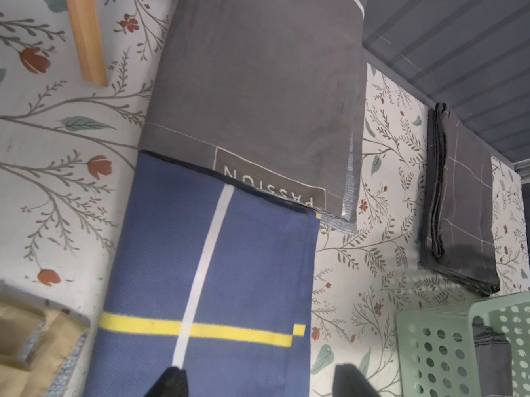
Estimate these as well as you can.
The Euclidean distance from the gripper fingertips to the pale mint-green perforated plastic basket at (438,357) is 26.4 cm.
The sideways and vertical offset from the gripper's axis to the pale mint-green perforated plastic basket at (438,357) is 18.5 cm right and 14.5 cm down.
